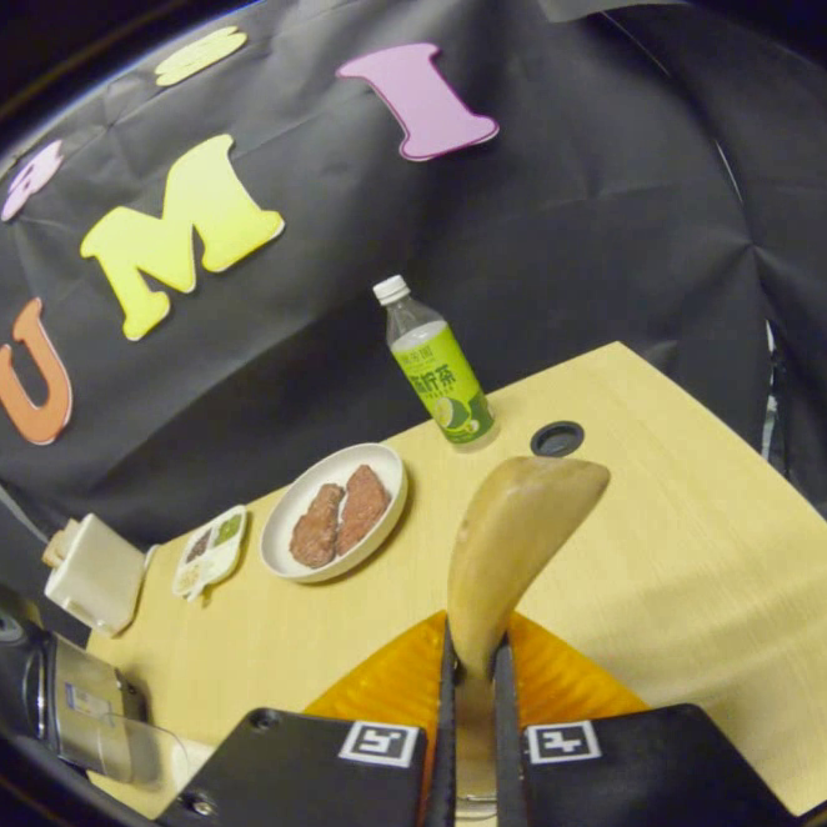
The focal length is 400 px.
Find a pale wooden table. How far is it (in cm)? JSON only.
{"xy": [717, 587], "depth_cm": 20.7}
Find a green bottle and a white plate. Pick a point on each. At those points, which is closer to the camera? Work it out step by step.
Green bottle: pixel (435, 366), depth ≈ 37.3 cm
White plate: pixel (334, 512), depth ≈ 43.8 cm
Comparison: 37.3 < 43.8
Answer: green bottle
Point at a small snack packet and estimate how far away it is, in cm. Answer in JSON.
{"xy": [209, 551], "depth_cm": 49.2}
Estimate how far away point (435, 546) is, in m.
0.348
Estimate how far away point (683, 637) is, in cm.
19.4
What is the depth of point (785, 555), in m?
0.195
